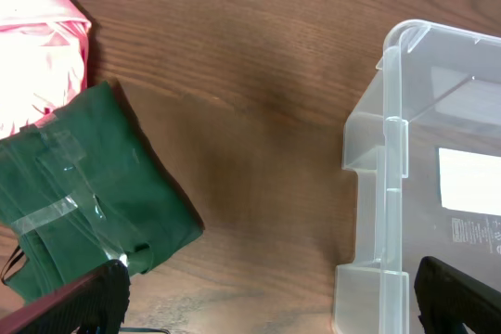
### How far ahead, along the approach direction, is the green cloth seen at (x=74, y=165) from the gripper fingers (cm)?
The green cloth seen at (x=74, y=165) is 15.4 centimetres ahead.

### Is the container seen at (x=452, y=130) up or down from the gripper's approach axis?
In the gripper's own frame, pointing straight at the container seen at (x=452, y=130) requires the gripper to move down.

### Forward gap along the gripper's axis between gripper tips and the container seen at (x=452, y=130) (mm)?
270 millimetres more.

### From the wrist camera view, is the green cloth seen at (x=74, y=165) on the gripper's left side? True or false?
true

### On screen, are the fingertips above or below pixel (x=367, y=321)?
The fingertips appear above pixel (x=367, y=321) in the picture.

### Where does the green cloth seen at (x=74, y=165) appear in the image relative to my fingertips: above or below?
The green cloth seen at (x=74, y=165) appears above the fingertips in the image.

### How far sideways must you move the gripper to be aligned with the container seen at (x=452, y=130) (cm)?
22.4 centimetres right to line up with the container seen at (x=452, y=130).

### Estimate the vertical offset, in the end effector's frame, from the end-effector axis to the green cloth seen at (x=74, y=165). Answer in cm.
The gripper's vertical error to the green cloth seen at (x=74, y=165), expressed in its own frame, is 3.7 centimetres down.

